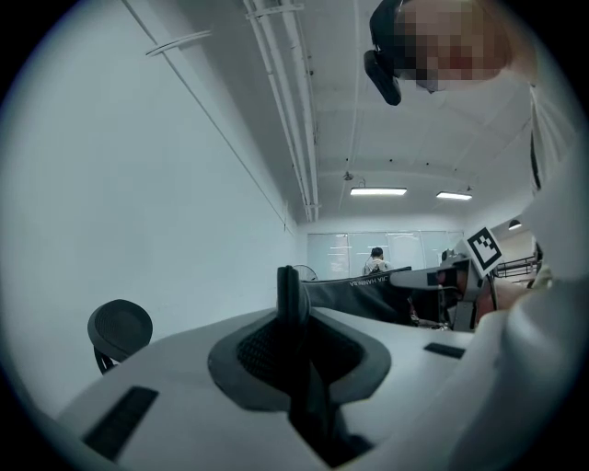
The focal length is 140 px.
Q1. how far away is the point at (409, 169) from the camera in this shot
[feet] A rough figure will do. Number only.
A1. 9

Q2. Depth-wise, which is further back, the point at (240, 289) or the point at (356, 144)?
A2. point at (356, 144)

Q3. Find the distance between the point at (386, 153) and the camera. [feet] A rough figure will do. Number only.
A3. 9

